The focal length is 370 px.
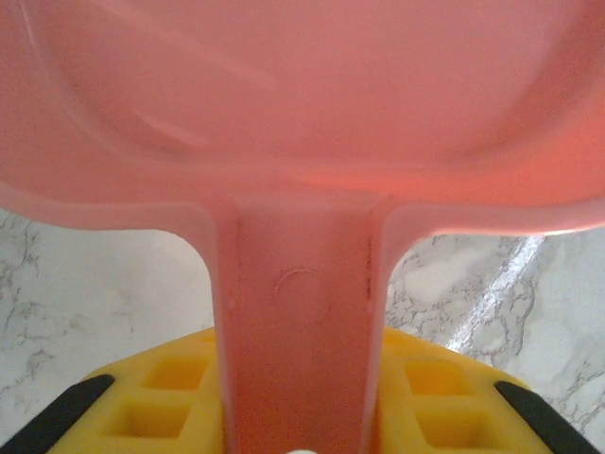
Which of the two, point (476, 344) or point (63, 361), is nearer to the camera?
point (476, 344)

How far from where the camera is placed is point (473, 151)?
0.079 m

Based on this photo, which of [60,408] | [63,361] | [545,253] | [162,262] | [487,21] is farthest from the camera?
[63,361]

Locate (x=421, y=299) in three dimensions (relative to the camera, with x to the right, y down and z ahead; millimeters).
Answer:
(62, 38, 190)

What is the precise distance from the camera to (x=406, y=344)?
2.89 inches

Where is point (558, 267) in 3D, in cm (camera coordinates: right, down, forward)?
(12.4, 2.0, 17.7)

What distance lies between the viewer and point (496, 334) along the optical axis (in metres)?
0.187

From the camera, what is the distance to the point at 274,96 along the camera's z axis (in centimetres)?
8.1

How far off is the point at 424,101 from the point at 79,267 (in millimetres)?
218

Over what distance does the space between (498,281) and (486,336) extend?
1.17 inches

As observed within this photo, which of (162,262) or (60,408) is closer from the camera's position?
(60,408)

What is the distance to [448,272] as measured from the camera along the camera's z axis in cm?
18.5

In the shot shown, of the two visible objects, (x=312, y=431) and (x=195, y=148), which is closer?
(x=312, y=431)

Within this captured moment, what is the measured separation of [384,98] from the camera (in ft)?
0.262

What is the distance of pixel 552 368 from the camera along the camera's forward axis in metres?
0.186

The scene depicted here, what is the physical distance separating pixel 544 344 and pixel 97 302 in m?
0.249

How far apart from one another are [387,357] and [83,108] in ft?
0.273

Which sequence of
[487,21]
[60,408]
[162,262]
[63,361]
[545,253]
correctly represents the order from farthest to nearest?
[63,361]
[162,262]
[545,253]
[487,21]
[60,408]

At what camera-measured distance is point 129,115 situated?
0.273 feet

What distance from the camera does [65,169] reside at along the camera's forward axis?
65 millimetres

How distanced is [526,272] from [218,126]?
0.549 feet

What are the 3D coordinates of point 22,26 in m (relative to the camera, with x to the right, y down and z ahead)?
(-0.058, -0.042, 0.077)

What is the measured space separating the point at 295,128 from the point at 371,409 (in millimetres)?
58
